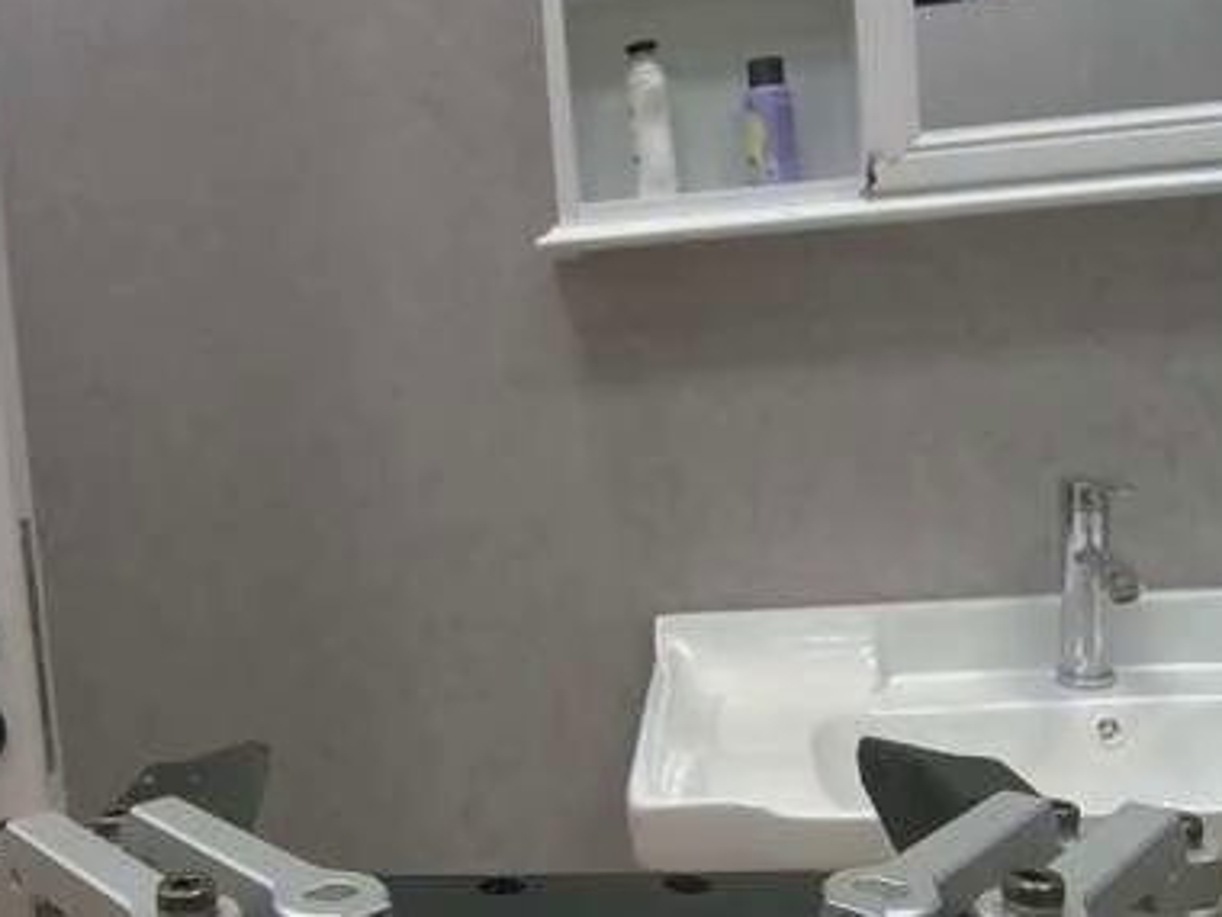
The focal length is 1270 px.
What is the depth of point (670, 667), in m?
1.192
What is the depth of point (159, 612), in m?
1.379
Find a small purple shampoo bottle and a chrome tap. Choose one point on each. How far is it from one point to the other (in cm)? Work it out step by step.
Small purple shampoo bottle: at (770, 104), depth ≈ 115.7 cm
Chrome tap: at (1098, 577), depth ≈ 113.5 cm
Difference across the image ≈ 52.2 cm
Depth difference = 115.7 − 113.5 = 2.2 cm
Total distance = √(difference across the image² + depth difference²) = √(52.2² + 2.2²) = 52.2 cm
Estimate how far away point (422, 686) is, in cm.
133.9
